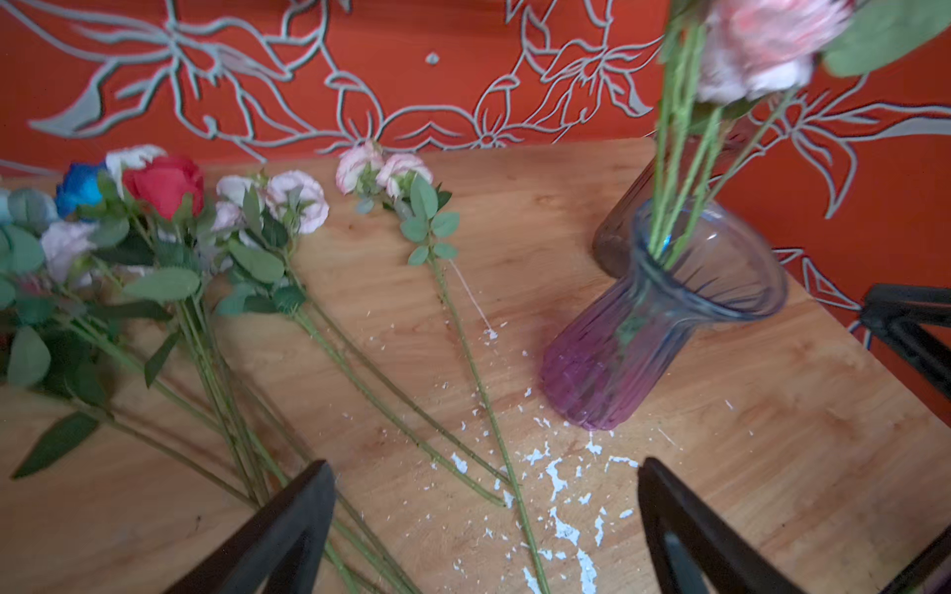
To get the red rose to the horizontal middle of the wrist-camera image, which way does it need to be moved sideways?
right

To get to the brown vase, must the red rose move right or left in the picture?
right

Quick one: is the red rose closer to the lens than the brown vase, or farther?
closer

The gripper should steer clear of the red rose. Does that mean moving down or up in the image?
down

